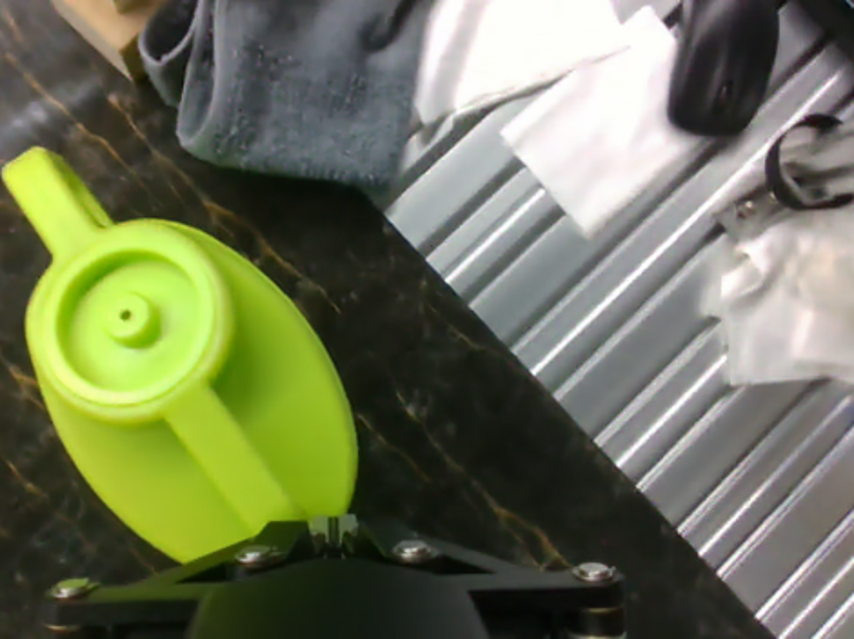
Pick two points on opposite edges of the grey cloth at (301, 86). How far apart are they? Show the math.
Physical size ≈ 14.9 cm
Opposite edges: (155, 86), (413, 86)
Apparent size = 413 − 155 = 258 px
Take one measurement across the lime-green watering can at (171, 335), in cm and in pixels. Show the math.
Physical size ≈ 10.7 cm
Opposite edges: (36, 377), (288, 300)
Apparent size = √((288 − 36)² + (377 − 300)²) = 264 px
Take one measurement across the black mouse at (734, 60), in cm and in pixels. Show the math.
Physical size ≈ 5.7 cm
Opposite edges: (678, 50), (771, 67)
Apparent size = √((771 − 678)² + (67 − 50)²) = 95 px
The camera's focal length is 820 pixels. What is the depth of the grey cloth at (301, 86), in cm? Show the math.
Distance from the camera = focal length × physical size / apparent size = 820 × 14.9 / 258 = 47.4 cm
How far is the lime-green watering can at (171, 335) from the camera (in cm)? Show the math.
Distance from the camera = focal length × physical size / apparent size = 820 × 10.7 / 264 = 33.2 cm
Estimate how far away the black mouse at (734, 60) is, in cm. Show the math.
Distance from the camera = focal length × physical size / apparent size = 820 × 5.7 / 95 = 49.2 cm
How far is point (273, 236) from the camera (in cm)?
49.2
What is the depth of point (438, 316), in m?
0.505
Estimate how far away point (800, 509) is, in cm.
53.5
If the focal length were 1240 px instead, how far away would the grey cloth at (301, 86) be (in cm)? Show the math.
Distance from the camera = focal length × physical size / apparent size = 1240 × 14.9 / 258 = 71.6 cm
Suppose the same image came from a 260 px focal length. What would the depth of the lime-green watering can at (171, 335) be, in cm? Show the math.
Distance from the camera = focal length × physical size / apparent size = 260 × 10.7 / 264 = 10.5 cm
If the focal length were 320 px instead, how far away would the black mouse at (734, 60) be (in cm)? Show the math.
Distance from the camera = focal length × physical size / apparent size = 320 × 5.7 / 95 = 19.2 cm
